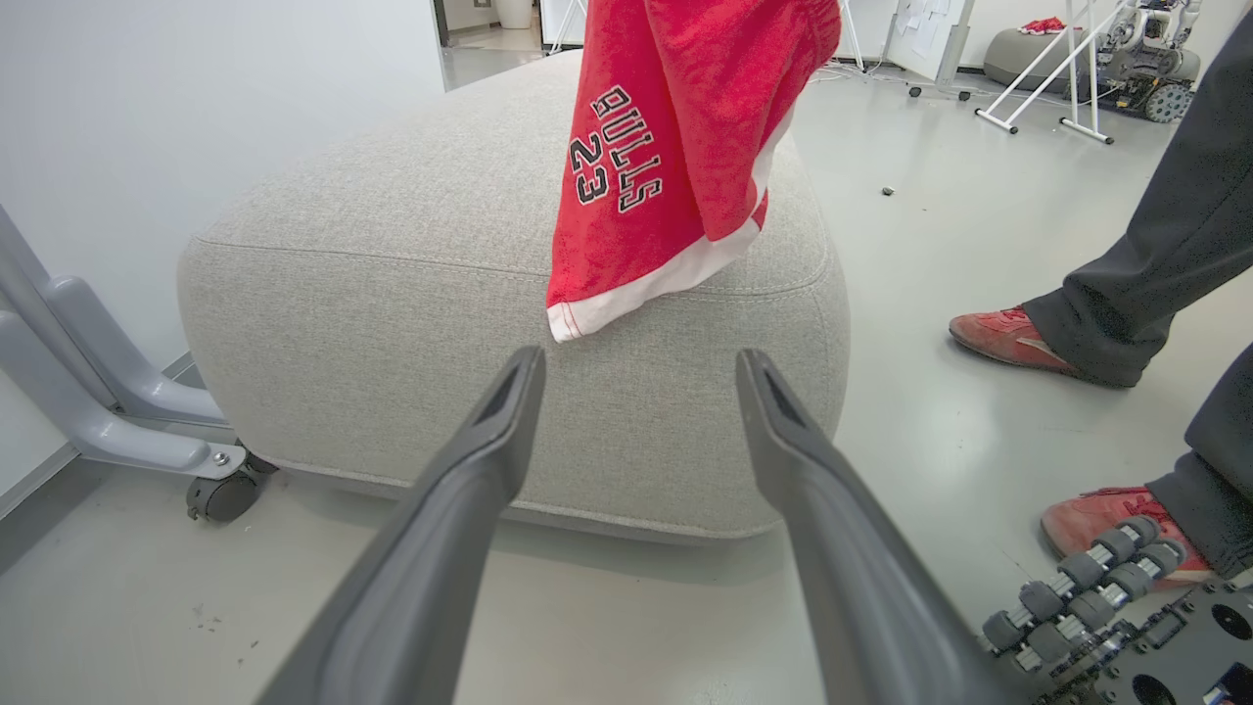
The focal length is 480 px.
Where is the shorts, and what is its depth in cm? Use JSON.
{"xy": [666, 148], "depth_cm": 24.0}
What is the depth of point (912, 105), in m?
2.36
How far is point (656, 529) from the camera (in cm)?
40.1
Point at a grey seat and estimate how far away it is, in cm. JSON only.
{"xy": [392, 293], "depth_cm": 32.7}
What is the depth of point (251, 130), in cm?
68.0
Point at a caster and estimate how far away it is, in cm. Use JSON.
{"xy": [210, 491], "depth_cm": 48.4}
